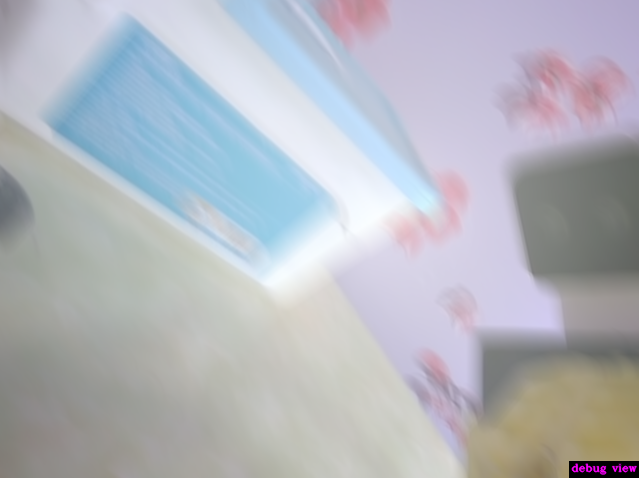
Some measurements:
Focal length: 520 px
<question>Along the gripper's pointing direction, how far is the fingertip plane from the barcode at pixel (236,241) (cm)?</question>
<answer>33.8 cm</answer>
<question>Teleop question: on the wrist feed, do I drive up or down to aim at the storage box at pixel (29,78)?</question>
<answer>up</answer>
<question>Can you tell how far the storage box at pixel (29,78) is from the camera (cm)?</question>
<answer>32.6 cm</answer>
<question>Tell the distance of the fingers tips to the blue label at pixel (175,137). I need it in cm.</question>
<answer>34.9 cm</answer>
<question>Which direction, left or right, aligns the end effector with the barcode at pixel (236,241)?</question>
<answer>left</answer>
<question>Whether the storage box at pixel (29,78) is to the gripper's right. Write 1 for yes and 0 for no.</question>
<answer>0</answer>
